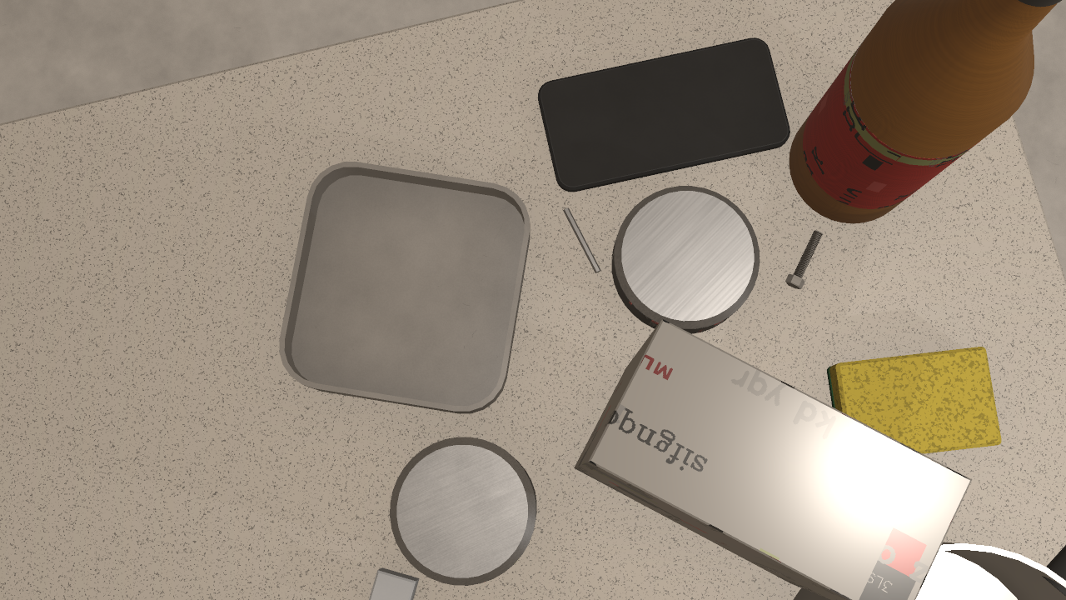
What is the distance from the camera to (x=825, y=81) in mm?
753

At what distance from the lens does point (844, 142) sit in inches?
24.82

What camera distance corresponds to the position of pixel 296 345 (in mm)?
727

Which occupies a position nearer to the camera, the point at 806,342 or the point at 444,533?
the point at 444,533

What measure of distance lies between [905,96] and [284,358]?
373mm

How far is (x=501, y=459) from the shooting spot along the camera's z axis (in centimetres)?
61.0

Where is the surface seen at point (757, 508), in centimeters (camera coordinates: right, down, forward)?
(9.2, 8.5, 49.5)

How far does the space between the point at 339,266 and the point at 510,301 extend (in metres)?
0.106

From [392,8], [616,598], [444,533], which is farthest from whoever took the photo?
[392,8]

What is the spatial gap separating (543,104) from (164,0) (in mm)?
908

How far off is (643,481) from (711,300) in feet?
0.725

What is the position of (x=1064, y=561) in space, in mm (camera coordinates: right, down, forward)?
(272, 134, 618)

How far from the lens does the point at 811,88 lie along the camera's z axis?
752mm

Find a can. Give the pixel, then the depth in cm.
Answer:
(685, 258), 70.1 cm

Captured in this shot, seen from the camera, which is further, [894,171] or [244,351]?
[244,351]

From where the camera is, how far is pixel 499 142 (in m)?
0.748

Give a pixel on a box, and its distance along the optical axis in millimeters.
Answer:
[771, 472], 497 millimeters

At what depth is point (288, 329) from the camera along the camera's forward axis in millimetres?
713

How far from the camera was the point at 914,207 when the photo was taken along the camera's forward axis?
0.740 metres
